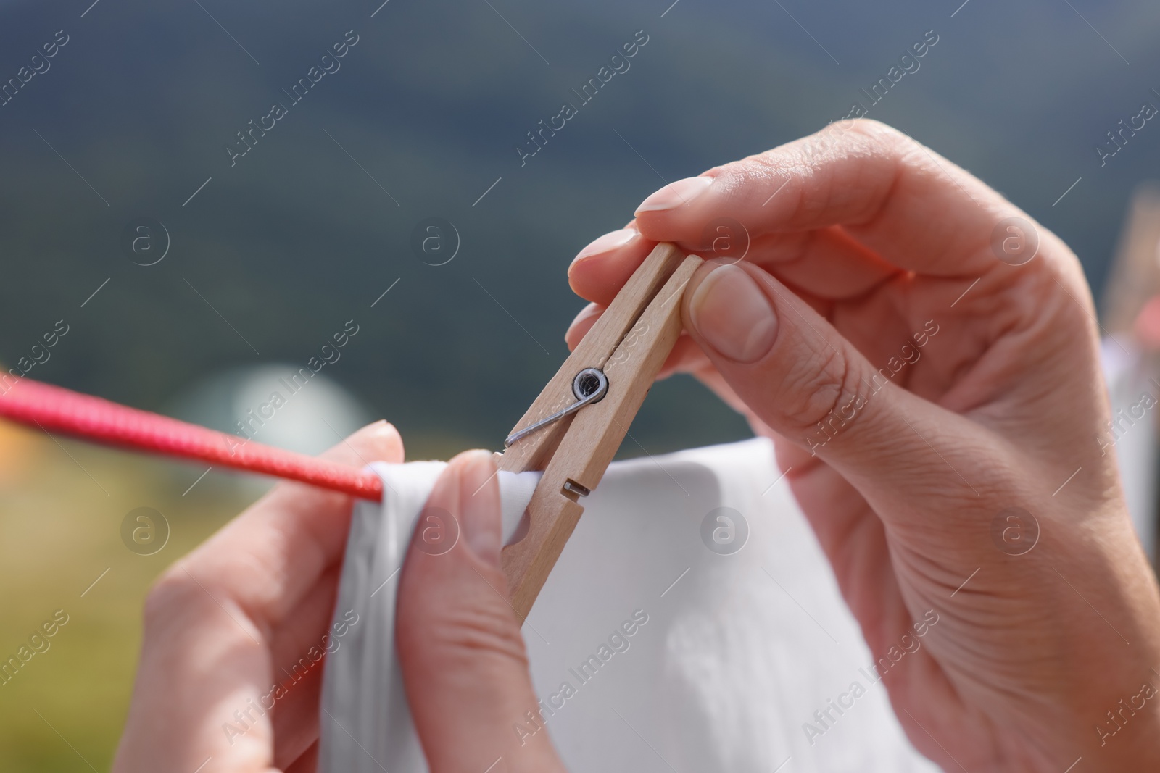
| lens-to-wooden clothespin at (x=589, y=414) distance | 15.6 centimetres |
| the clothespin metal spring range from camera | 15.8 centimetres |
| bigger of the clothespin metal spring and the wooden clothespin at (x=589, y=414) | The wooden clothespin |
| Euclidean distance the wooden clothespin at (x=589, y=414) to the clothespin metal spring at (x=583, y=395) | 0.4 centimetres |
